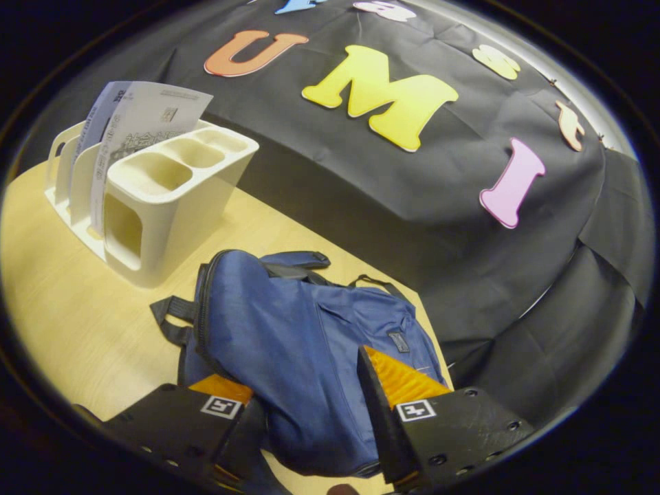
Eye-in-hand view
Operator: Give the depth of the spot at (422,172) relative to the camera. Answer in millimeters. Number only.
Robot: 576
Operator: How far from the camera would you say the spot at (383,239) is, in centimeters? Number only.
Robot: 68.1
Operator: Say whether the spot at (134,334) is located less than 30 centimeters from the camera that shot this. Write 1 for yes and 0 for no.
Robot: 1
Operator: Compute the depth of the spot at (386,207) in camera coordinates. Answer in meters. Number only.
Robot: 0.633
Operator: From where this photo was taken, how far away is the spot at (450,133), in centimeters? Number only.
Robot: 51.3
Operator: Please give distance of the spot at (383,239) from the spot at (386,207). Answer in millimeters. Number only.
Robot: 113
